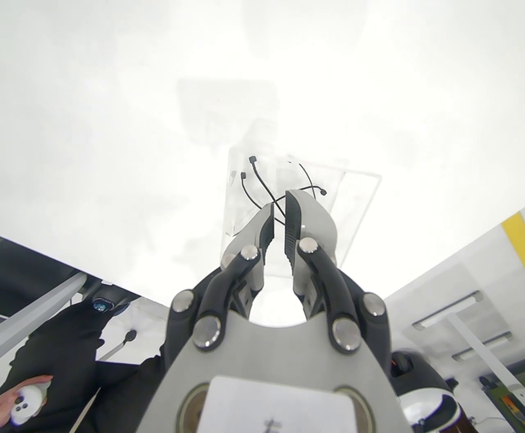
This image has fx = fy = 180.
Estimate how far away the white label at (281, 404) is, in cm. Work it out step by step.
True size ≈ 3.4 cm
Edge pixels: (204, 404), (352, 404)
Size in the image = 352 - 204 = 148 px
Distance from the camera = focal length × true size / size in the image = 180 × 3.4 / 148 = 4.1 cm
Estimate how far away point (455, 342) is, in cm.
147.1
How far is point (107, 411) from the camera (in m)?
0.552
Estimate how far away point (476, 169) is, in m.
0.159
